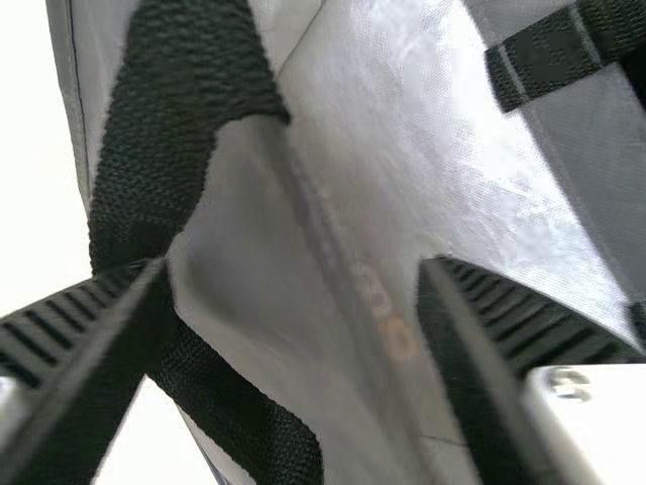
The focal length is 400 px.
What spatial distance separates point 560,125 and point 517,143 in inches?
0.76

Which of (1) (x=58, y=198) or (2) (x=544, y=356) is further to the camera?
(1) (x=58, y=198)

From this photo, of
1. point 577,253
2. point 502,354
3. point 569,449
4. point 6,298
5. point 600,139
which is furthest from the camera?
point 6,298

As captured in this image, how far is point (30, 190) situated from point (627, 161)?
47.4 centimetres

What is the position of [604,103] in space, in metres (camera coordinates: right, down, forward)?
(0.106, -0.052, 0.149)

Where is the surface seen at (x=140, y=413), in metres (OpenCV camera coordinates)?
(-0.177, 0.166, 0.380)

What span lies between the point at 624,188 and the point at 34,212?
1.527ft

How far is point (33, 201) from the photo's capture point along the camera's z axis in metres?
0.389

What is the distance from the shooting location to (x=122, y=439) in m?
0.367

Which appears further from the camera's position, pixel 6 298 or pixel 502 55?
pixel 6 298

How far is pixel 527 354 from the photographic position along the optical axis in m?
0.077

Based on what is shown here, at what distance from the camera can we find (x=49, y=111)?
1.380 ft

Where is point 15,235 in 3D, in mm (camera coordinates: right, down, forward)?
(-293, -6, 373)

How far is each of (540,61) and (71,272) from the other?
41.8cm

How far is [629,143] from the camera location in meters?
0.150

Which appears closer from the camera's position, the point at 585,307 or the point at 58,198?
the point at 585,307

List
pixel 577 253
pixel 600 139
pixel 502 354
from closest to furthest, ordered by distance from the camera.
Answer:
pixel 502 354
pixel 600 139
pixel 577 253

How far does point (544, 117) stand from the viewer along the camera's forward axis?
165 mm

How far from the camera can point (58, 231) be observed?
0.391 m

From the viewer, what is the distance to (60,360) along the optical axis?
76 mm

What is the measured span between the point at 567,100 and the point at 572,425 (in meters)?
0.142

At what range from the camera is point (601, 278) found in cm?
18.2

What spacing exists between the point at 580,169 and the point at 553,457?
14.5 centimetres
